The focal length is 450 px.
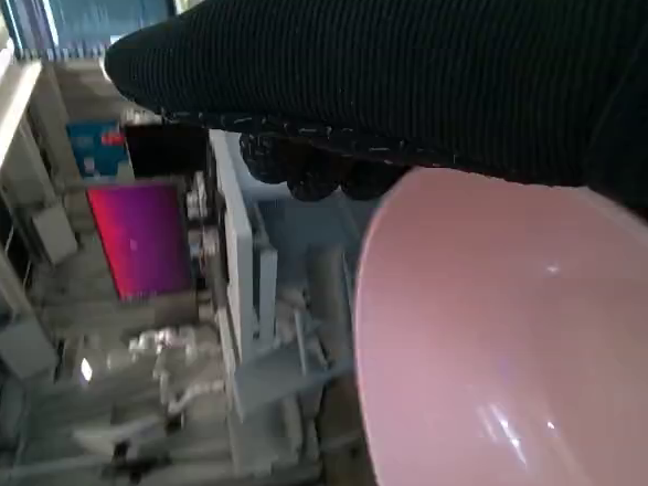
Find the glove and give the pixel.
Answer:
(424, 67)

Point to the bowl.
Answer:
(512, 355)

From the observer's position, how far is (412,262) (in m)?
0.20

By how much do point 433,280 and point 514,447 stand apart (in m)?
0.08

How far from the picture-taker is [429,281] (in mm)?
202

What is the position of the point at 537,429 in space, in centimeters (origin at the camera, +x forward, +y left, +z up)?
(19.6, -9.3, -8.1)

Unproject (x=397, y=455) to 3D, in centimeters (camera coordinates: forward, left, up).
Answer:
(21.8, -3.6, -10.4)

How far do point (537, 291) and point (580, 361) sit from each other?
3.2cm

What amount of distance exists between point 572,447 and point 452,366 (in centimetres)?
5.7

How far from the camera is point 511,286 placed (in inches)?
7.48

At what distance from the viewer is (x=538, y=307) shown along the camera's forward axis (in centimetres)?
18.7

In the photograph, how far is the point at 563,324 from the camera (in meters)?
0.18

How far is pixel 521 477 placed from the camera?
193 mm

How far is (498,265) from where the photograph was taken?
187mm

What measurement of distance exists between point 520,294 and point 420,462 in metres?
0.10

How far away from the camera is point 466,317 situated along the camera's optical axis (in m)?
0.21
